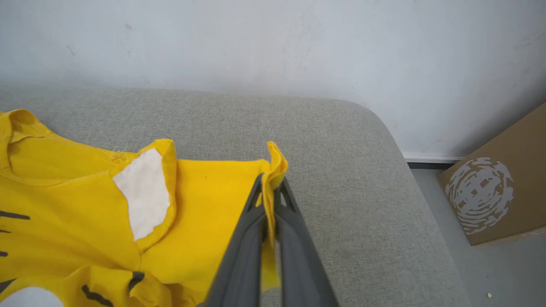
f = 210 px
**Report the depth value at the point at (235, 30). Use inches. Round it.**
Around 14 inches.

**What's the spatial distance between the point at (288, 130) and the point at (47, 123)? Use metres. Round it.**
Around 0.31 metres.

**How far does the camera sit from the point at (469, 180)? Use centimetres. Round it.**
Around 61 centimetres.

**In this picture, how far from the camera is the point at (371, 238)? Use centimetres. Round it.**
Around 22 centimetres.

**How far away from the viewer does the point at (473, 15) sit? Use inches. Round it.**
Around 13 inches.

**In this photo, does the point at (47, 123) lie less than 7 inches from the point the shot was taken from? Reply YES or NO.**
NO.

